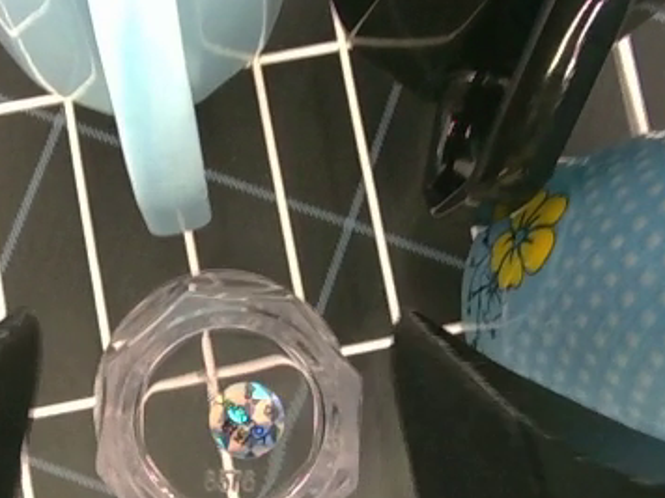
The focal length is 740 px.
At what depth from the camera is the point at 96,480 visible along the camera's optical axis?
0.746 feet

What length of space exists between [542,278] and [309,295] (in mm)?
98

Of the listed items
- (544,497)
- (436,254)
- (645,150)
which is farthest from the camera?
(436,254)

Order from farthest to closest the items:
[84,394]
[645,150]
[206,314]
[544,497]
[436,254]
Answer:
[436,254] → [84,394] → [645,150] → [206,314] → [544,497]

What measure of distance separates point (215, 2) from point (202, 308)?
0.211ft

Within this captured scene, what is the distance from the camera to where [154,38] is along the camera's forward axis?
0.12 meters

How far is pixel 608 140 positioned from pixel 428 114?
65 mm

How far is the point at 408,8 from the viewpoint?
0.18 metres

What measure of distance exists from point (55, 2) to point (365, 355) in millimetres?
152

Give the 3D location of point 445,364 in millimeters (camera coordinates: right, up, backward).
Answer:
(18, -19, -123)

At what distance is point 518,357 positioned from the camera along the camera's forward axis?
6.80 inches

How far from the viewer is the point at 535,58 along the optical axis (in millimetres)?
143

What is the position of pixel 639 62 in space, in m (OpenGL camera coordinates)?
(0.107, 0.066, -0.274)

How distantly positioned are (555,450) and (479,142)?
107mm

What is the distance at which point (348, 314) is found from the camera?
244 mm

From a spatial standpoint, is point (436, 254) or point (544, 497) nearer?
point (544, 497)

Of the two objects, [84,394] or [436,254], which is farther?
[436,254]

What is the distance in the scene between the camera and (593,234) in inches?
5.86

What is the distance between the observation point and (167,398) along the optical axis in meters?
0.22

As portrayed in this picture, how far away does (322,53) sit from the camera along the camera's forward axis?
0.820ft

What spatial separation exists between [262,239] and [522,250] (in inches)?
3.86

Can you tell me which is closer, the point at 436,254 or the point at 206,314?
the point at 206,314

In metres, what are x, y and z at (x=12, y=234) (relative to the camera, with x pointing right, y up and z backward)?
(-0.104, 0.005, -0.228)
